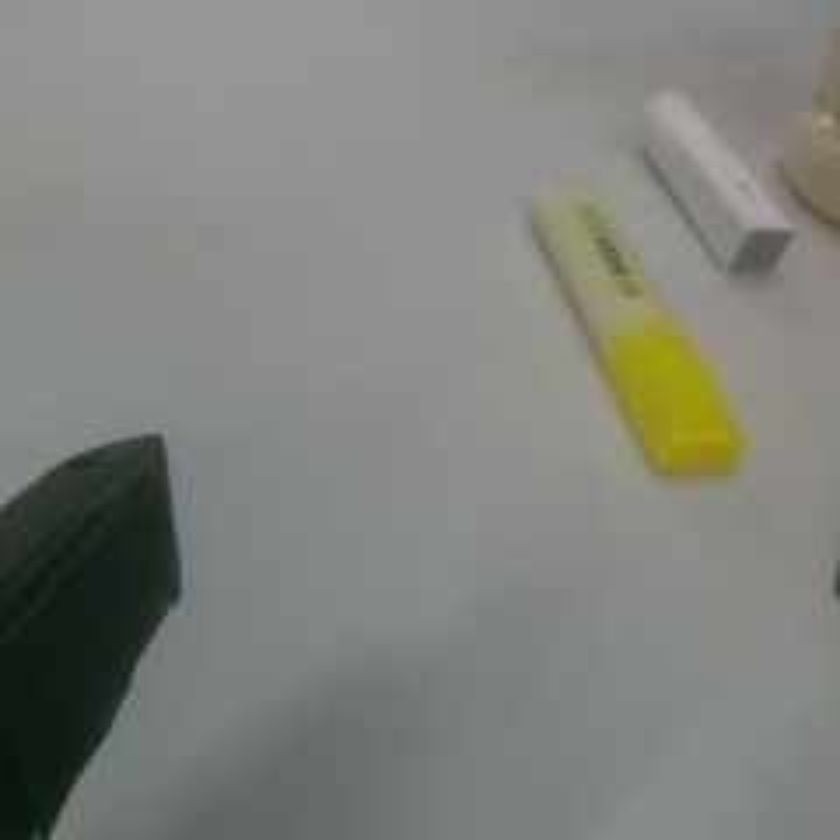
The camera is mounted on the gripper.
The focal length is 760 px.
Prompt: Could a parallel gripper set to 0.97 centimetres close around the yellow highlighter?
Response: no

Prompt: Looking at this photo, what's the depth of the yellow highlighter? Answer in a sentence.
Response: The distance from the camera to the yellow highlighter comes out to 18.9 centimetres.

